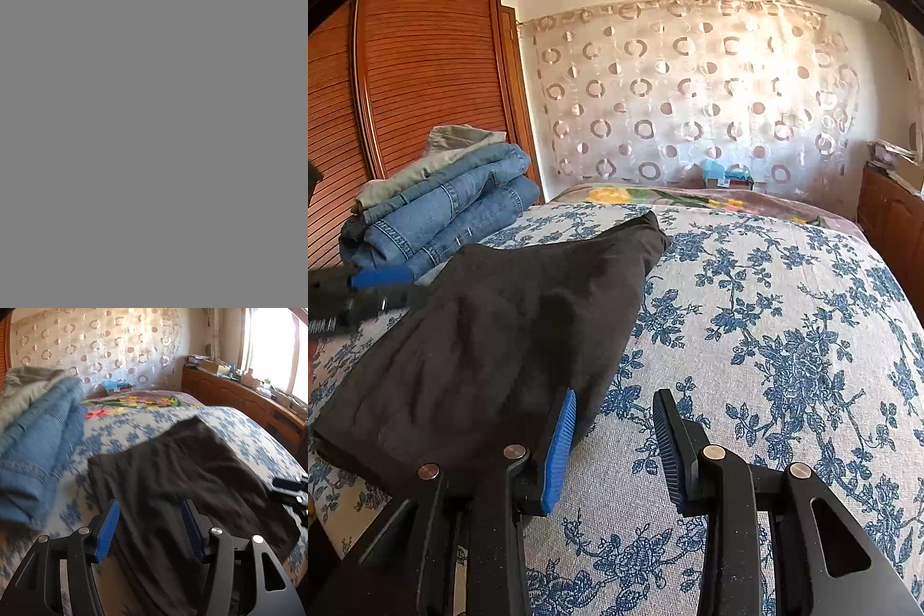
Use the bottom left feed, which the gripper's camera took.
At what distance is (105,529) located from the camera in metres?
0.08

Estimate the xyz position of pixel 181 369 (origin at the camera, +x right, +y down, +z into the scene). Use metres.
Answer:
(0.429, -1.413, 1.904)

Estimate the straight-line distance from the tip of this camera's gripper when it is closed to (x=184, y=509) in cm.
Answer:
3.6

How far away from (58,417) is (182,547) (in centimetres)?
20.9

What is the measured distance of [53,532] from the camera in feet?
0.41

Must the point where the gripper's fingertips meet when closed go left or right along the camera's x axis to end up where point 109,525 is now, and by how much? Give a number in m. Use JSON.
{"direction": "left", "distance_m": 0.025}

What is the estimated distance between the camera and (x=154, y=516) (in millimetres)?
146

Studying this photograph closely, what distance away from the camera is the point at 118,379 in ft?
5.67

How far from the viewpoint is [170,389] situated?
2.06 m

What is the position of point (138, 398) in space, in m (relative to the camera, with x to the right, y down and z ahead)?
(-0.135, -0.555, 1.197)

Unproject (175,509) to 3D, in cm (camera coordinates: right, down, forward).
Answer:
(2.3, 5.1, 15.0)

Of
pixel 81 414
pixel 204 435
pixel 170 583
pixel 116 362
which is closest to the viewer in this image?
pixel 170 583

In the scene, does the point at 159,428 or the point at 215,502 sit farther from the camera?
the point at 159,428

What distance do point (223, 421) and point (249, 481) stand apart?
240mm

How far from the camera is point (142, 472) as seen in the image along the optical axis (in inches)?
7.44

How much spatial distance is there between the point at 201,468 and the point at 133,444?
0.395 feet

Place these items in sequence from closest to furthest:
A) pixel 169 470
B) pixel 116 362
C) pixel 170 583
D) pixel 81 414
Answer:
pixel 170 583 → pixel 169 470 → pixel 81 414 → pixel 116 362

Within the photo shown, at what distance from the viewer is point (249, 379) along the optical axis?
1240 mm

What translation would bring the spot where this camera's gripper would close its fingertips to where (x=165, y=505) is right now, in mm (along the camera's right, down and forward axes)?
(16, 7, 26)

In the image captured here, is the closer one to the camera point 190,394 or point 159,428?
point 159,428

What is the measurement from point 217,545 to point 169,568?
70mm

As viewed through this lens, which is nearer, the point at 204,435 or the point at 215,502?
the point at 215,502

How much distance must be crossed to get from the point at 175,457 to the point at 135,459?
0.06 meters

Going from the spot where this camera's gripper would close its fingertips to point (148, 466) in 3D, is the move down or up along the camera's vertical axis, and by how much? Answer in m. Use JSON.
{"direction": "up", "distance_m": 0.034}

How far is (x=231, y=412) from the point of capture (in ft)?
1.36

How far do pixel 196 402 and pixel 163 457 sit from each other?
4.020 ft

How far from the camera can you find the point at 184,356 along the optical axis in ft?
5.77
